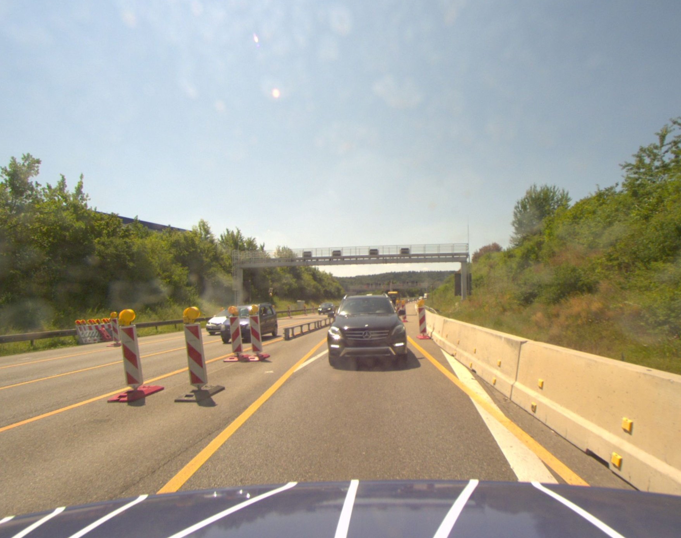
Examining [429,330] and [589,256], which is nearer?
[429,330]

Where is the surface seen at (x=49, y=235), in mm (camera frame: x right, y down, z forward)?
(-23145, -2499, 29662)

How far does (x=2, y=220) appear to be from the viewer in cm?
2536

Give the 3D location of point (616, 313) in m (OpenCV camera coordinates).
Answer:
(7.53, 1.23, 9.19)

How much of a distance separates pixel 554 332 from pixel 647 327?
3066mm

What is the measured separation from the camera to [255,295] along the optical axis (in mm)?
52507

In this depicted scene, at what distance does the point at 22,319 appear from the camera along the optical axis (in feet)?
63.6

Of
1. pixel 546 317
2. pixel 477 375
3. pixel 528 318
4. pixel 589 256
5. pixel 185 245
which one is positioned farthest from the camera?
pixel 185 245

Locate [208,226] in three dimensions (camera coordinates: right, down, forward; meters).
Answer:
(-18.77, -5.88, 52.23)

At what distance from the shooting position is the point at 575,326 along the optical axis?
36.8 feet

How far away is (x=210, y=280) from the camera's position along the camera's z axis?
137 feet

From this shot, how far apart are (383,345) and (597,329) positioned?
7.24m

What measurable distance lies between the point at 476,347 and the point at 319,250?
34.8 m

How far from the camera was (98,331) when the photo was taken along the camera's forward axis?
18.7 metres

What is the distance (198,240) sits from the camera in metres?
43.8

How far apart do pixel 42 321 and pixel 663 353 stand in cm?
2705

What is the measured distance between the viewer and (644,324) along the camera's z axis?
8849mm

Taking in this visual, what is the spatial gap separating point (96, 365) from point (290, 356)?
20.1 feet

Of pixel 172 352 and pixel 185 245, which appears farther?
pixel 185 245

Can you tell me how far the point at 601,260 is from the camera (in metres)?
14.5

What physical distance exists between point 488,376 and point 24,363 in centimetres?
1524

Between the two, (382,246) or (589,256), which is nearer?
(589,256)

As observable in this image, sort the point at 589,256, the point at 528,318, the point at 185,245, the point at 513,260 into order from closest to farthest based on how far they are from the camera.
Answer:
1. the point at 528,318
2. the point at 589,256
3. the point at 513,260
4. the point at 185,245
